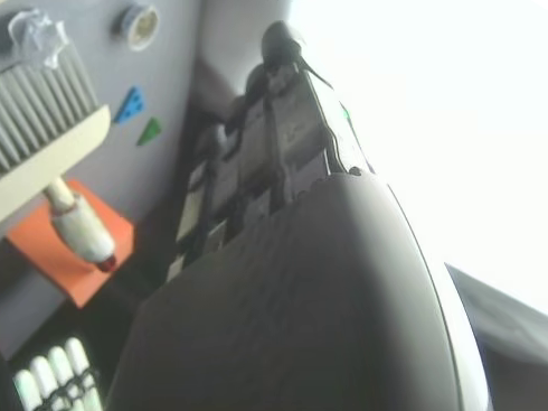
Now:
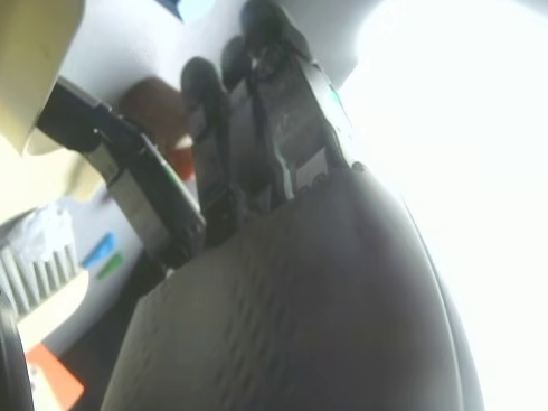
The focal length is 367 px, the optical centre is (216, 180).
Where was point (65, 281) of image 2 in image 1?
[86, 112]
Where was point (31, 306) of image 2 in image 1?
[57, 131]
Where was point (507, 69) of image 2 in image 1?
out of view
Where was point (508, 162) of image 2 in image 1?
out of view
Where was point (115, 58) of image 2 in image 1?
out of view
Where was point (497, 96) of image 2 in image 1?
out of view
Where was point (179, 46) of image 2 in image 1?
out of view
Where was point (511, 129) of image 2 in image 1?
out of view
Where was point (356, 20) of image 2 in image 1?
out of view
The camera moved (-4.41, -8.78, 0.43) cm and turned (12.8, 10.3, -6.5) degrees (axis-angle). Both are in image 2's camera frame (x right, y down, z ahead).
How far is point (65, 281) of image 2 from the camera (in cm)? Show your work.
Same point in image 1: (86, 112)
Lens distortion: small
Corrected for the turn = (86, 112) rotated by (-12.8, -10.3, 6.5) degrees = (14, 174)
Disparity in y = 174 − 281 = -107 px
Pixels from centre = 174 − 180 = -6 px
Depth = (focal length × move down − pixels from centre × move ahead) / disparity = (367 × (-8.78) − (-6) × 0.43) / (-107) = (-3222.26 − (-2.58)) / (-107) = -3219.68 / (-107) = 30.1 cm
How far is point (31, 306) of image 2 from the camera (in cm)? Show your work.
Same point in image 1: (57, 131)
Lens distortion: small
Corrected for the turn = (57, 131) rotated by (-12.8, -10.3, 6.5) degrees = (-24, 189)
Disparity in y = 189 − 306 = -117 px
Pixels from centre = 189 − 180 = 9 px
Depth = (focal length × move down − pixels from centre × move ahead) / disparity = (367 × (-8.78) − 9 × 0.43) / (-117) = (-3222.26 − 3.87) / (-117) = -3226.13 / (-117) = 27.6 cm
